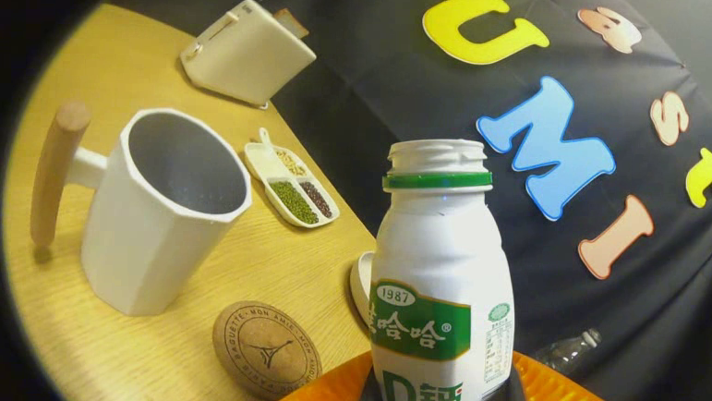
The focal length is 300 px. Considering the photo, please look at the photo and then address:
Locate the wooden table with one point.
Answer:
(126, 370)

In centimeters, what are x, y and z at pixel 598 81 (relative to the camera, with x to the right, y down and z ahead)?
(70.4, -47.3, 65.6)

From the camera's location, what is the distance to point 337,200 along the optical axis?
0.594 meters

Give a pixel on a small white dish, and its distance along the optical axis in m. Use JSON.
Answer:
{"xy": [292, 187], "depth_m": 0.451}

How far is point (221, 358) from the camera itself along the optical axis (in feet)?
0.517

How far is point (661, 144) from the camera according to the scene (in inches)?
23.63

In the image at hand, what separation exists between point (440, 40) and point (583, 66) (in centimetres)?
46.1

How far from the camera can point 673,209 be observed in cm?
59.0

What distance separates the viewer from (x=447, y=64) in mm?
766

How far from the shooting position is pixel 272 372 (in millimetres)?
177

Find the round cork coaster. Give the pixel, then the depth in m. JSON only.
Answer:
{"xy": [267, 351], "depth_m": 0.192}

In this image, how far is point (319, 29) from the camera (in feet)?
2.792

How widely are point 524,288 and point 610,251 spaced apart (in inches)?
12.44

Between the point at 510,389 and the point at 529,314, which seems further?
the point at 529,314

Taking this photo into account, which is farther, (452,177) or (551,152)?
(551,152)

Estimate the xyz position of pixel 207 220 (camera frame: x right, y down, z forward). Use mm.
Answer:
(-64, 7, 118)

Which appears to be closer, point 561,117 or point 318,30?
point 561,117

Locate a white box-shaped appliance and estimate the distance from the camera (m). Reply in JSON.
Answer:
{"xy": [247, 53], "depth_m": 0.419}

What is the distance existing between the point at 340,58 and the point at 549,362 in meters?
0.975

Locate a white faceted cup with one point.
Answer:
(157, 210)

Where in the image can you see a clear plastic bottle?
(573, 347)

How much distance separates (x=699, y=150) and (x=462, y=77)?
0.957 meters

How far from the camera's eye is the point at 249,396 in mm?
145
